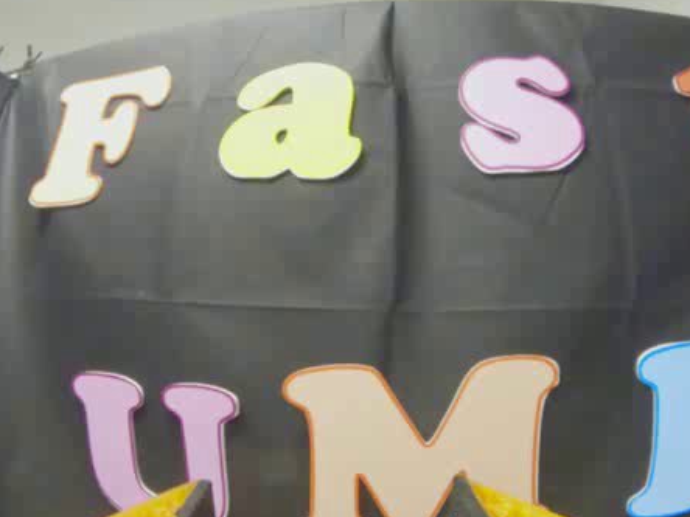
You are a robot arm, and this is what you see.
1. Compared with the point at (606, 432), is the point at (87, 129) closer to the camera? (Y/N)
N.
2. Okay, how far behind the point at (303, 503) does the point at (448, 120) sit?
116 mm.
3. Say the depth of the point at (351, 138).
747 mm.
